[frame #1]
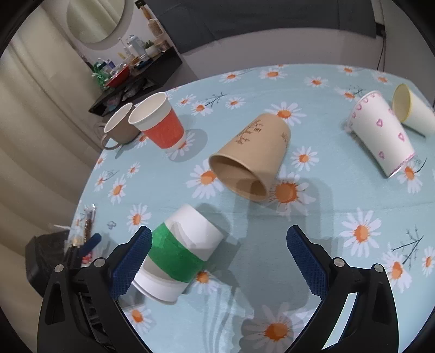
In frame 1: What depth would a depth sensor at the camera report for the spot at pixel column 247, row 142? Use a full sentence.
Seen from the camera, the spot at pixel column 247, row 142 lies at a depth of 15.3 cm.
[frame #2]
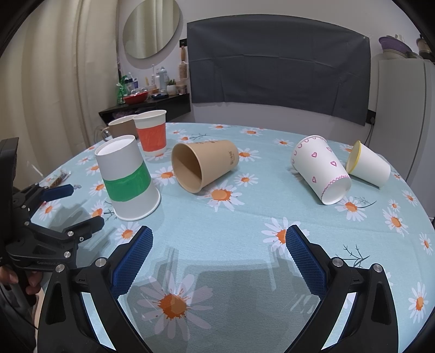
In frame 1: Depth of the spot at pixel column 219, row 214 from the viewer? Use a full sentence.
From the lens, the spot at pixel column 219, row 214 is about 19.6 cm away.
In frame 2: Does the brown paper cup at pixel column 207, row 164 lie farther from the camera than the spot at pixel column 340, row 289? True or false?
True.
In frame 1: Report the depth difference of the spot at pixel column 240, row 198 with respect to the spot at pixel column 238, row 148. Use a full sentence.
Measured from the camera, the spot at pixel column 240, row 198 sits behind the spot at pixel column 238, row 148 by 4.9 cm.
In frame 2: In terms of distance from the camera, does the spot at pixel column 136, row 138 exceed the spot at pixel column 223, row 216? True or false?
True.
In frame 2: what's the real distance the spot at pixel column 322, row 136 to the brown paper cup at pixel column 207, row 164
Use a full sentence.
The direct distance between the spot at pixel column 322, row 136 and the brown paper cup at pixel column 207, row 164 works out to 95.5 cm.
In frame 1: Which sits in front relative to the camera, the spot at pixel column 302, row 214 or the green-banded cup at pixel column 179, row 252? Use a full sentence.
The nearer to the camera, of the spot at pixel column 302, row 214 and the green-banded cup at pixel column 179, row 252, is the green-banded cup at pixel column 179, row 252.
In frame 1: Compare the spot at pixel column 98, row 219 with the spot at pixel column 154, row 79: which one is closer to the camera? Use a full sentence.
Measured from the camera, the closer of the spot at pixel column 98, row 219 and the spot at pixel column 154, row 79 is the spot at pixel column 98, row 219.
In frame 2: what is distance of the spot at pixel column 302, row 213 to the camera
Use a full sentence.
The distance from the camera to the spot at pixel column 302, row 213 is 19.3 cm.
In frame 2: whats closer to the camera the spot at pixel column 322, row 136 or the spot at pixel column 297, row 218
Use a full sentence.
Looking at the spot at pixel column 322, row 136 and the spot at pixel column 297, row 218, what sits nearer the lens is the spot at pixel column 297, row 218.
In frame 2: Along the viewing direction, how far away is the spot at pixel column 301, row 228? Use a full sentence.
Seen from the camera, the spot at pixel column 301, row 228 lies at a depth of 17.2 cm.
